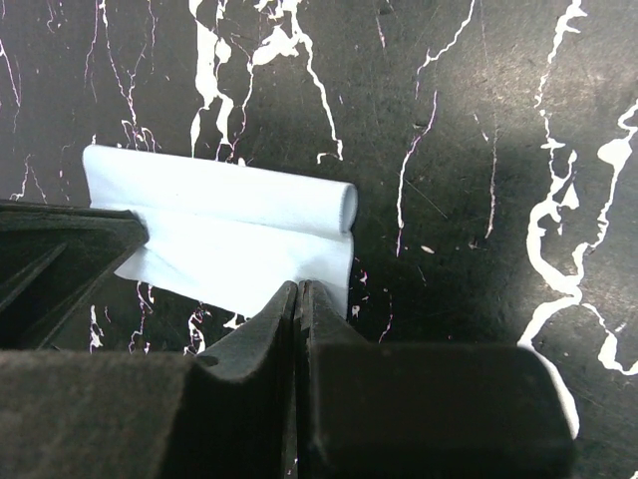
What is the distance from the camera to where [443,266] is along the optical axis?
13.0 centimetres

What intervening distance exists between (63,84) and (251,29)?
4.55 inches

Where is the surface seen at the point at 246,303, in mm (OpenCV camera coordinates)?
(-31, 26, 168)

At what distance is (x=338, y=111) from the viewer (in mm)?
135

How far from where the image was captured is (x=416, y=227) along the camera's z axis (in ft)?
0.431

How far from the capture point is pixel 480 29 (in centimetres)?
11.2

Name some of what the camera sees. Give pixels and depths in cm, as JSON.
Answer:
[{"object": "cloth", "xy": [230, 235], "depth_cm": 16.4}]

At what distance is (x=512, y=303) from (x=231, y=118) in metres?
0.122

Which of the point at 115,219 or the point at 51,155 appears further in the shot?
the point at 51,155

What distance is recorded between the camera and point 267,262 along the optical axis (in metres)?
0.159

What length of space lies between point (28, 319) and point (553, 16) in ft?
0.671

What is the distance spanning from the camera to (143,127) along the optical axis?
177 millimetres

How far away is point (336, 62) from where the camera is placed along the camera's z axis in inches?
5.20

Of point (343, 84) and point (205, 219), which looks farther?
point (205, 219)

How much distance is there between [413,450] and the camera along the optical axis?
29mm

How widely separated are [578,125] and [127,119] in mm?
178

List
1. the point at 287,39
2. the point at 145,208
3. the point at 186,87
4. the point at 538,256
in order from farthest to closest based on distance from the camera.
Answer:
the point at 145,208, the point at 186,87, the point at 287,39, the point at 538,256

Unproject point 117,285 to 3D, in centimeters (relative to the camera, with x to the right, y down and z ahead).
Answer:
(-10.8, 2.3, 20.7)
